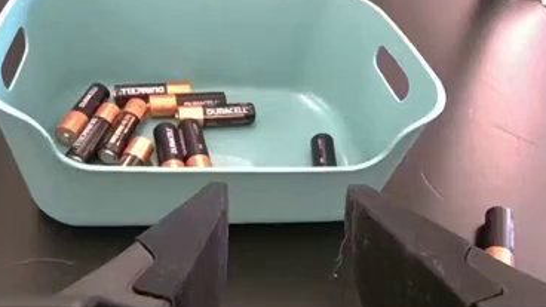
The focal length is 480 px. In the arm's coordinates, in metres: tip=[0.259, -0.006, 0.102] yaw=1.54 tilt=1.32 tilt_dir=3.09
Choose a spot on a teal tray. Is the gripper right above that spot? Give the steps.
Teal tray: pixel (276, 43)
Spot straight below the gripper: below the image
Gap right in the image ≈ 0.017 m
Gap up in the image ≈ 0.229 m
Image right, in the arm's axes = (cos(yaw), sin(yaw)) = (cos(1.54), sin(1.54)) = (0.031, 1.000)
Image up, in the arm's axes = (-sin(yaw), cos(yaw)) = (-1.000, 0.031)
Move = gap right * image right + gap up * image up = 0.017 * (0.031, 1.000) + 0.229 * (-1.000, 0.031) = (-0.228, 0.024) m
Goal = tip + move = (0.259, -0.006) + (-0.228, 0.024) = (0.031, 0.018) m
Distance to move = sqrt((-0.228)^2 + 0.024^2) = 0.229 m
Lined up (within 0.02 m)? 0.229 >= 0.02, so no
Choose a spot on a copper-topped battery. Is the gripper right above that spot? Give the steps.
Copper-topped battery: pixel (128, 91)
Spot straight below the gripper: below the image
Gap right in the image ≈ -0.081 m
Gap up in the image ≈ 0.202 m
Image right, in the arm's axes = (cos(yaw), sin(yaw)) = (cos(1.54), sin(1.54)) = (0.031, 1.000)
Image up, in the arm's axes = (-sin(yaw), cos(yaw)) = (-1.000, 0.031)
Move = gap right * image right + gap up * image up = -0.081 * (0.031, 1.000) + 0.202 * (-1.000, 0.031) = (-0.205, -0.075) m
Goal = tip + move = (0.259, -0.006) + (-0.205, -0.075) = (0.054, -0.081) m
Distance to move = sqrt((-0.205)^2 + (-0.075)^2) = 0.218 m
Lined up (within 0.02 m)? 0.218 >= 0.02, so no
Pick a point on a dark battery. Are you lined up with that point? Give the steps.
Dark battery: pixel (95, 97)
Spot straight below the gripper: below the image
Gap right in the image ≈ -0.101 m
Gap up in the image ≈ 0.191 m
Image right, in the arm's axes = (cos(yaw), sin(yaw)) = (cos(1.54), sin(1.54)) = (0.031, 1.000)
Image up, in the arm's axes = (-sin(yaw), cos(yaw)) = (-1.000, 0.031)
Move = gap right * image right + gap up * image up = -0.101 * (0.031, 1.000) + 0.191 * (-1.000, 0.031) = (-0.194, -0.095) m
Goal = tip + move = (0.259, -0.006) + (-0.194, -0.095) = (0.065, -0.101) m
Distance to move = sqrt((-0.194)^2 + (-0.095)^2) = 0.216 m
Lined up (within 0.02 m)? 0.216 >= 0.02, so no
